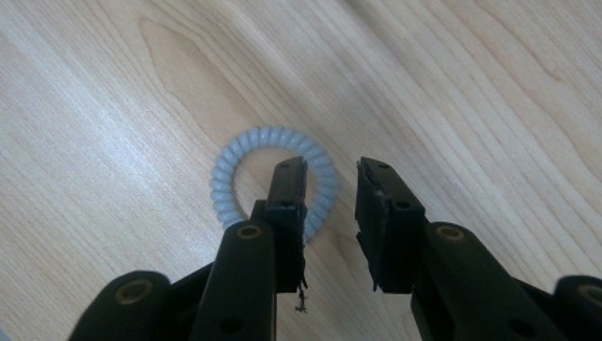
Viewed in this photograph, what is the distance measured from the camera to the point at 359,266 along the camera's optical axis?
0.138 metres

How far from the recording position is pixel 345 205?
13.8 centimetres

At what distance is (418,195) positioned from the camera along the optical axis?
0.141 meters

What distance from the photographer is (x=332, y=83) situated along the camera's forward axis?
0.458 ft

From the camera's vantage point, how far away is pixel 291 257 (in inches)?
3.01

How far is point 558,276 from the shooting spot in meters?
0.145

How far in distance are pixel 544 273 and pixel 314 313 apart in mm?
110

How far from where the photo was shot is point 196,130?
0.134 metres

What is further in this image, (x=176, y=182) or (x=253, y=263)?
(x=176, y=182)

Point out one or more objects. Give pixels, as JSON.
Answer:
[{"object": "pale blue spiral ring", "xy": [237, 149]}]

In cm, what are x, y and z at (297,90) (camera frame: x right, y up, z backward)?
(-0.1, 3.6, -13.8)

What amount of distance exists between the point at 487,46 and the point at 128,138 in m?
0.170

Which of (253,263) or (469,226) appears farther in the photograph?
(469,226)

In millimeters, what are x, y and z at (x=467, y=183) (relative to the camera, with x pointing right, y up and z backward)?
(78, -6, -143)

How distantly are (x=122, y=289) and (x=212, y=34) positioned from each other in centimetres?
11.4

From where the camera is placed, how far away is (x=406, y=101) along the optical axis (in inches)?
5.59

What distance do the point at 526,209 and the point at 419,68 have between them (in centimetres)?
8.3

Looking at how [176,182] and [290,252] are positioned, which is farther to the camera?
[176,182]
